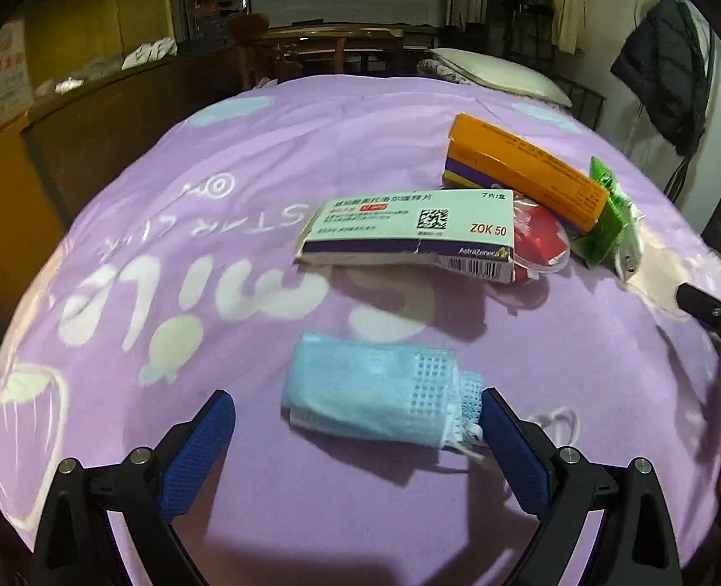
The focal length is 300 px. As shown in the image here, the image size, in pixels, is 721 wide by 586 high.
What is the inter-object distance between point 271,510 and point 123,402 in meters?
0.088

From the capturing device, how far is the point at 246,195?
8.20 inches

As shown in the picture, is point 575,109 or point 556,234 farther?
point 575,109

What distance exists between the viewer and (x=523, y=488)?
0.064m

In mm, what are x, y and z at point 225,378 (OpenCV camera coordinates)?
(-58, 36, 117)

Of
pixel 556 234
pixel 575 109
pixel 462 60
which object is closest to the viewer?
pixel 556 234

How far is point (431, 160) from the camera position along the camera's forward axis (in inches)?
9.68

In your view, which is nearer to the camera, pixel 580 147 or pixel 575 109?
pixel 580 147

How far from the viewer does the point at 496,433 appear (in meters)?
0.088

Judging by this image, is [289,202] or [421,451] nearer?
[421,451]

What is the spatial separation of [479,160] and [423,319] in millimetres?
105

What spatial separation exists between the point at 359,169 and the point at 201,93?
3.299 feet

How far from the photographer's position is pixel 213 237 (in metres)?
0.178

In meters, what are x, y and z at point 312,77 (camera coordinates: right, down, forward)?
(-0.111, -0.515, 0.578)

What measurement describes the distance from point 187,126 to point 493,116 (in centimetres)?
47.6

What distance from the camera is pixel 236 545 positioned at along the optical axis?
0.242ft

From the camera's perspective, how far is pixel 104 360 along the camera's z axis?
0.381 ft

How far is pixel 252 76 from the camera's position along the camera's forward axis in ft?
3.071

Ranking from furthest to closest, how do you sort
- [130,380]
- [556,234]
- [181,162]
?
[181,162] → [556,234] → [130,380]

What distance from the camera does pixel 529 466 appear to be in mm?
64

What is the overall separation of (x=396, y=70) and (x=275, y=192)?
6.199 feet

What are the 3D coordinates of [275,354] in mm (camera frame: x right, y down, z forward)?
(-37, 26, 126)

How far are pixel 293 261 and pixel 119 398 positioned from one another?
0.120m
